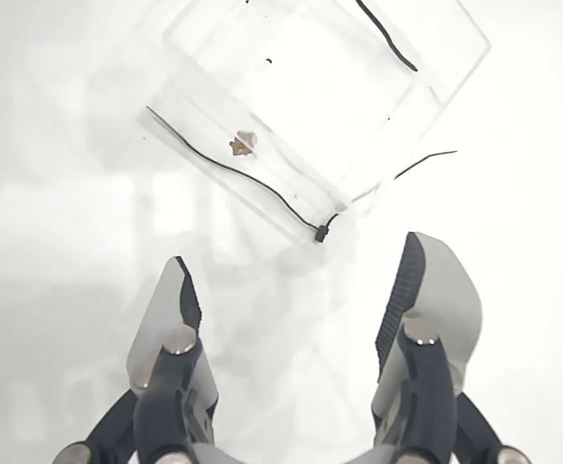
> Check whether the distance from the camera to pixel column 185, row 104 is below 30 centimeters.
yes
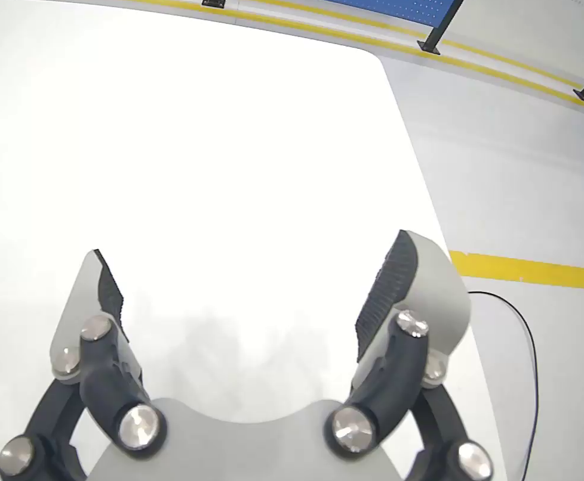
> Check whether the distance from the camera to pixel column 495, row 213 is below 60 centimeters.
no
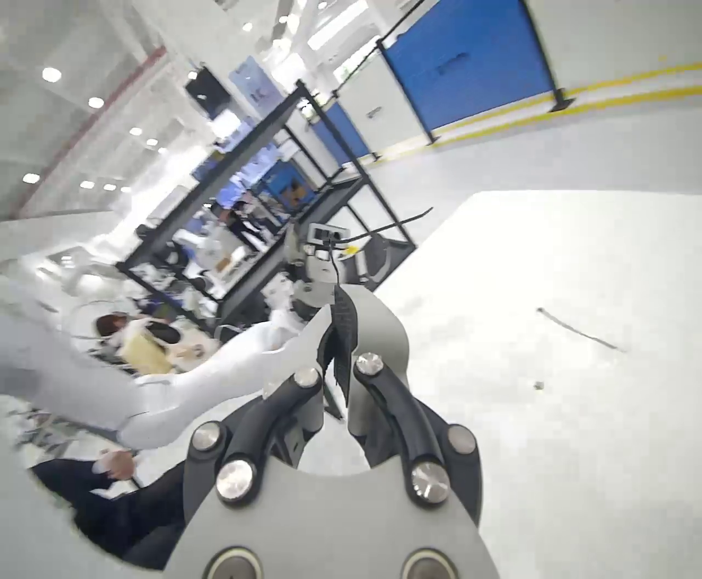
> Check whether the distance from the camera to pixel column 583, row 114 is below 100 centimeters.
no
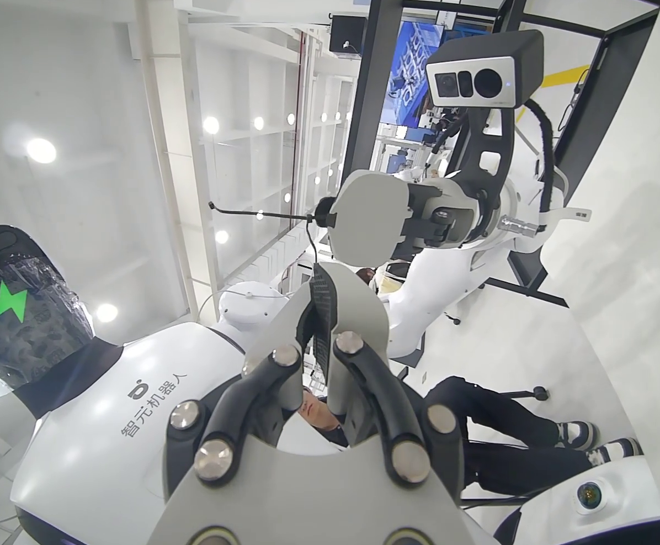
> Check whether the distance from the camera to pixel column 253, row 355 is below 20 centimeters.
yes
